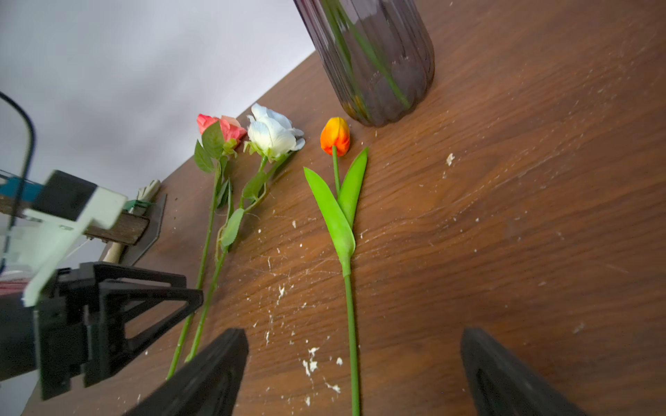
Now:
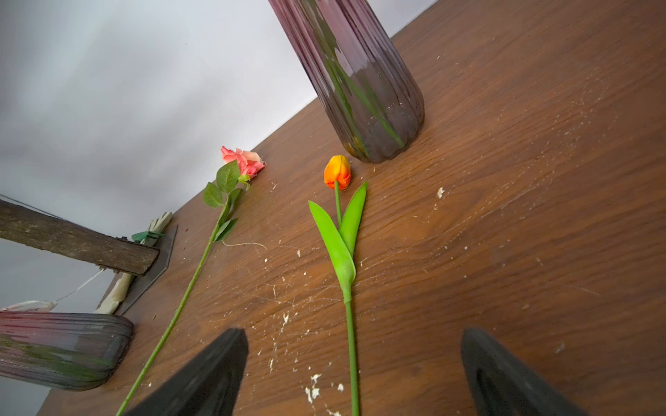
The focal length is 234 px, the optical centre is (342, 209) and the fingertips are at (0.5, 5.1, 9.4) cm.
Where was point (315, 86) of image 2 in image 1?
[313, 37]
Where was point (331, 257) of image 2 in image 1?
[329, 228]
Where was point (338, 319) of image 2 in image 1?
[336, 293]
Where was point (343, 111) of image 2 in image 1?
[344, 66]
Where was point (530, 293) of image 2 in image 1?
[547, 269]
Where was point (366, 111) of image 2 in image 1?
[369, 67]
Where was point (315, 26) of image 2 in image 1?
out of view
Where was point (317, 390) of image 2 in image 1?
[315, 364]
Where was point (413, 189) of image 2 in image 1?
[419, 156]
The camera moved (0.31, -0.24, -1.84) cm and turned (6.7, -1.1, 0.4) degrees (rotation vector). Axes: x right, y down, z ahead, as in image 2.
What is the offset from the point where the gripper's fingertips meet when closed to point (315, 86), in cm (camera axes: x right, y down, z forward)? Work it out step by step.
In image 1: (313, 37)
Lens distortion: small, but non-square pixels can throw off triangulation
Depth by eye: about 23.0 cm
Right of the camera: about -2.6 cm
Down from the camera: about -11.3 cm
Offset = (right, down, depth) - fingertips = (-2.6, -11.3, 23.0) - (0.5, 5.1, 9.4) = (-3.1, -16.4, 13.6) cm
Would the fingertips close on that exact spot? no
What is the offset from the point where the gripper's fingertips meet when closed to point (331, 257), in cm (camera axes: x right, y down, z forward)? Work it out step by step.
In image 1: (329, 228)
Lens distortion: small
Without the rotation = (329, 228) rotated by (-6.7, 1.1, -0.4) degrees = (334, 256)
Parallax in x = 334 - 331 = 3 px, too small to triangulate
Depth by eye: about 22.7 cm
Right of the camera: about -1.0 cm
Down from the camera: about 4.4 cm
Offset = (right, down, depth) - fingertips = (-1.0, 4.4, 22.7) - (0.5, 5.1, 9.4) = (-1.5, -0.7, 13.3) cm
Would the fingertips close on that exact spot? no
